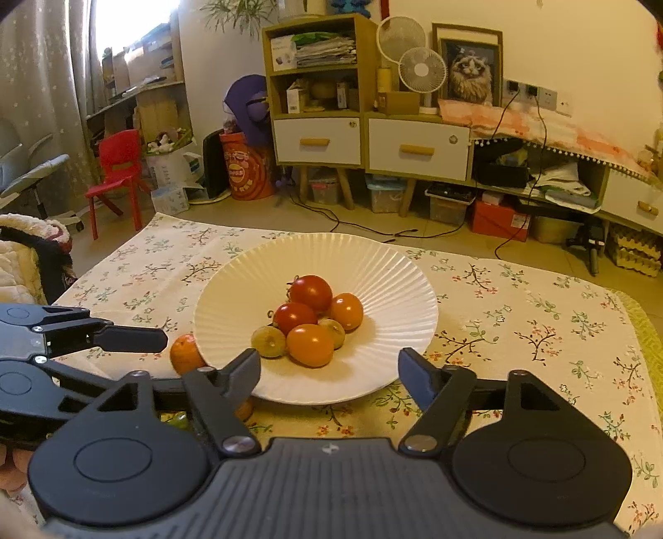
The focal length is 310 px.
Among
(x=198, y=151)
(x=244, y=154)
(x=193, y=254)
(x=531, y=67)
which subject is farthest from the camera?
(x=198, y=151)

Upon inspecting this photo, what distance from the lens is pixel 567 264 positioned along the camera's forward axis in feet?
2.882

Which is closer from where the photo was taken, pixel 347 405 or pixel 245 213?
pixel 347 405

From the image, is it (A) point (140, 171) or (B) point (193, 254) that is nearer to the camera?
(B) point (193, 254)

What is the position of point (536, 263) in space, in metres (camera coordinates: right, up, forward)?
(0.723, 0.066, 0.899)

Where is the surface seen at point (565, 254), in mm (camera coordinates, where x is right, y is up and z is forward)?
(912, 108, 930)

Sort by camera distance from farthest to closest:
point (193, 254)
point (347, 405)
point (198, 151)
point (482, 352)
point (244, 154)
1. point (198, 151)
2. point (244, 154)
3. point (193, 254)
4. point (482, 352)
5. point (347, 405)

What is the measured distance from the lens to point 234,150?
1.308 meters

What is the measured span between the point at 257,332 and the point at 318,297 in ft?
0.219

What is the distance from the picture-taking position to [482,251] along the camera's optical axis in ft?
3.200

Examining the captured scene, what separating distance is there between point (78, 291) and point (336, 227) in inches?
36.51

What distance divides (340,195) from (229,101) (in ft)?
2.174

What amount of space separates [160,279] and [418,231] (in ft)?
3.061

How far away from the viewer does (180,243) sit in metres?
0.450

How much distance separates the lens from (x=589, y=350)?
0.219 meters

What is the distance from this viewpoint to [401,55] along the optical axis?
951 mm

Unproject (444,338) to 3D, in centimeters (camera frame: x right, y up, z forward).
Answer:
(10.4, -5.1, 26.4)

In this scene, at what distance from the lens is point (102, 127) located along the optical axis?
158.1cm

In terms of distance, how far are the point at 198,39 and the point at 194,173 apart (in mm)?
827

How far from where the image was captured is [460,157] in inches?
36.97

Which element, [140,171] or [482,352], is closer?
[482,352]

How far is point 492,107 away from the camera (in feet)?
2.932

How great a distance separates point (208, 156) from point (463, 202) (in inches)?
44.83
